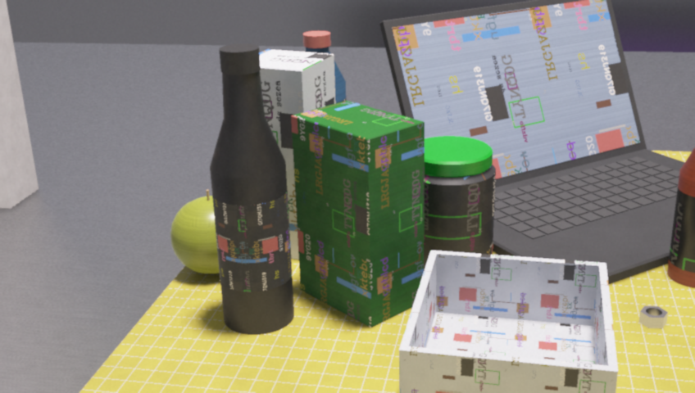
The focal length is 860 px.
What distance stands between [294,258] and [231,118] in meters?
0.219

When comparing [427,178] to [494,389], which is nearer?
[494,389]

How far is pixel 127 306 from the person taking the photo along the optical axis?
2345 mm

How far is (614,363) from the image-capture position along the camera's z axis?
0.547 meters

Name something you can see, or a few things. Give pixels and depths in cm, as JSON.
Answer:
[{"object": "box", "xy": [360, 209], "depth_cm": 67.5}, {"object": "nut", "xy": [653, 317], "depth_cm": 69.1}, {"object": "jar", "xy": [458, 196], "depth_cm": 75.6}, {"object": "laptop", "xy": [544, 126], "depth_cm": 100.0}]

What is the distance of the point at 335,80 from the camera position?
0.944m

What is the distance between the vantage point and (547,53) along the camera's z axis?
101.4 cm

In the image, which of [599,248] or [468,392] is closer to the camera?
[468,392]

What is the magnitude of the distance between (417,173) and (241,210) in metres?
0.146

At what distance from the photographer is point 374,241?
0.680 metres

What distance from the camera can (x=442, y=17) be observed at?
37.54 inches

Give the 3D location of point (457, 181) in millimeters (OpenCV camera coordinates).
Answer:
(97, -13, 754)

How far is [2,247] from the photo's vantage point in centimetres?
272.7

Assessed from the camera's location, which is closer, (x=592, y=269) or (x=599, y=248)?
(x=592, y=269)

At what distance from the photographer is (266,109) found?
2.568ft

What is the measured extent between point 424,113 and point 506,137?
10.9 cm

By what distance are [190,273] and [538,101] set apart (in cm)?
45.6

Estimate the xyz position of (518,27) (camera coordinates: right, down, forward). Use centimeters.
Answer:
(19.9, -19.8, 99.9)
